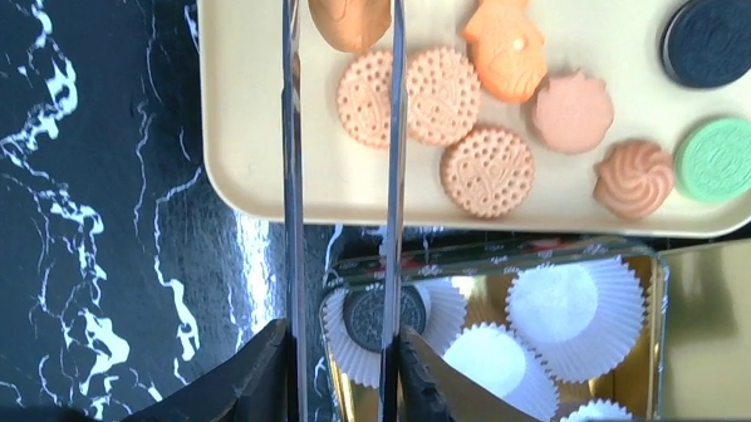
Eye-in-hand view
Q1. If the photo were rotated 90 degrees clockwise, which would be further left: the orange swirl or the black cookie at (707,34)?
A1. the orange swirl

Q2. Which way could the black cookie at (707,34) slide in the image and risk hitting the round orange cookie at (487,170), left or right?
A2. left

Q3. A gripper sweeps horizontally across the image from the left edge to the right edge. Which does it pass first, the black cookie at (707,34) or the round orange cookie at (487,170)?
A3. the round orange cookie

Q4. Taking x to grow rightward, would the offset dx = x_object - x_centre for the orange fish-shaped cookie at (506,43) be negative or positive?
A4. positive

Q5. Splitting the photo down the middle, which half would be safe to throw away if the orange swirl is needed, left or right?
A5. left

Q6. If the orange swirl tows the orange fish-shaped cookie at (506,43) behind it, which way is the pair heading in the image, right or left?
A6. right

